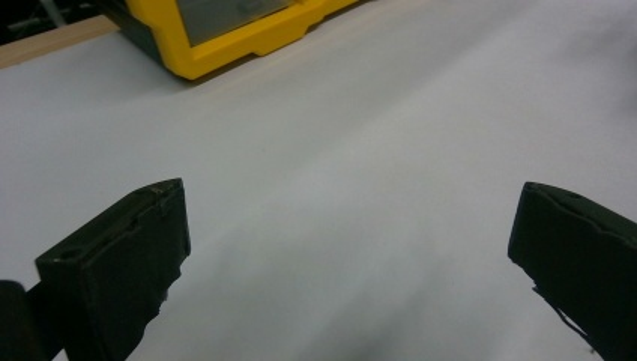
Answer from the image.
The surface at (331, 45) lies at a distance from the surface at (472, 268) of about 22.4cm.
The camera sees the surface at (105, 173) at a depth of 20.2cm.
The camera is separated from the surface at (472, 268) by 16.6cm.
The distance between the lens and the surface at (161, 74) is 26.8cm.
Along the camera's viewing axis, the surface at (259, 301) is 15.4cm out.
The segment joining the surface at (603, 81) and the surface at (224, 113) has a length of 30.6cm.
